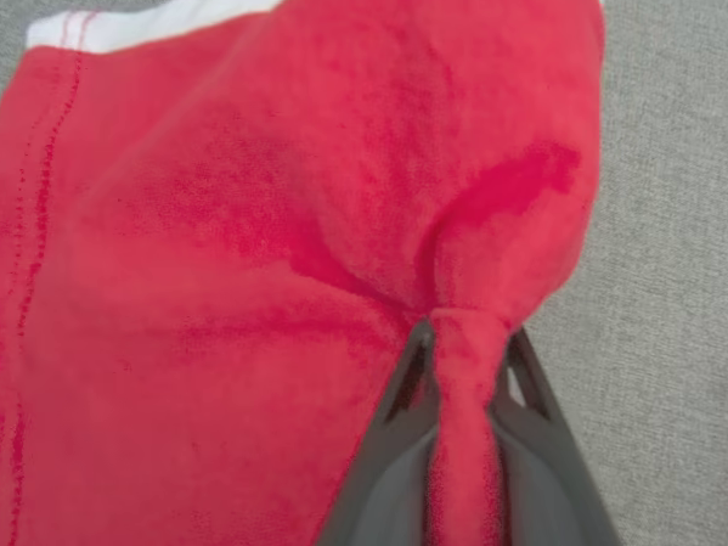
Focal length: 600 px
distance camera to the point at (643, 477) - 191 mm
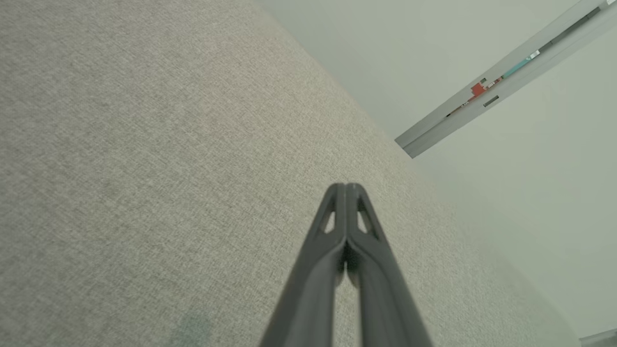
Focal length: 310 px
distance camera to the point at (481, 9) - 583 mm
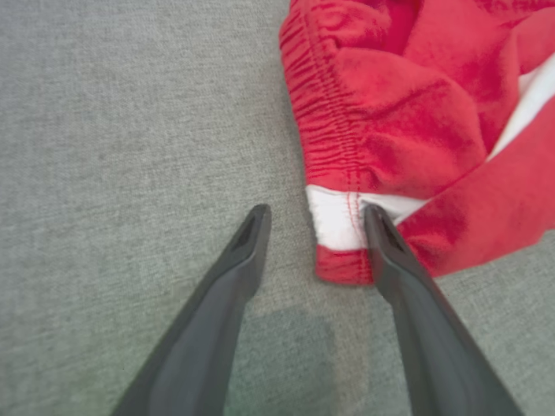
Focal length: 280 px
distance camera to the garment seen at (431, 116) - 81 mm
